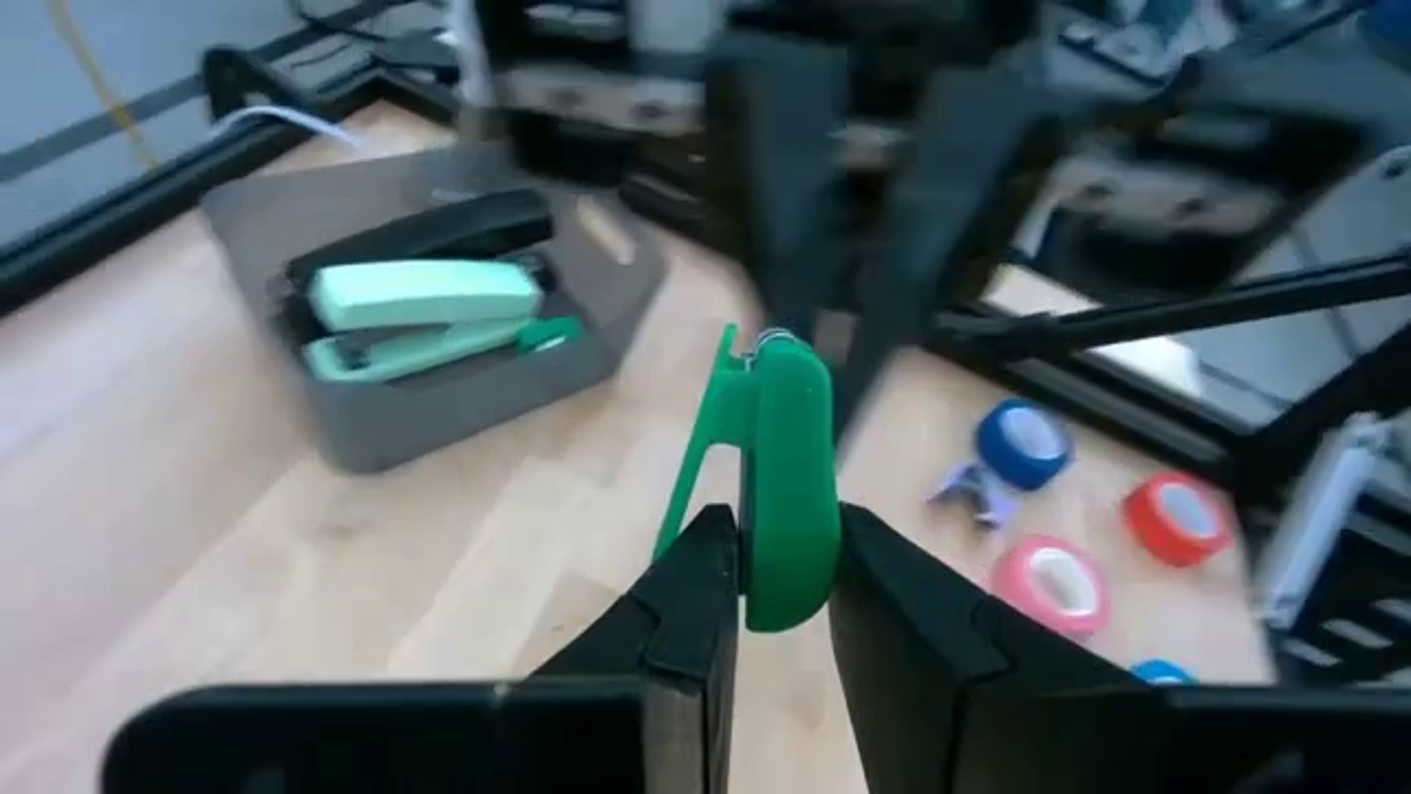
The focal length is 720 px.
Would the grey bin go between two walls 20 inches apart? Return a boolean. true
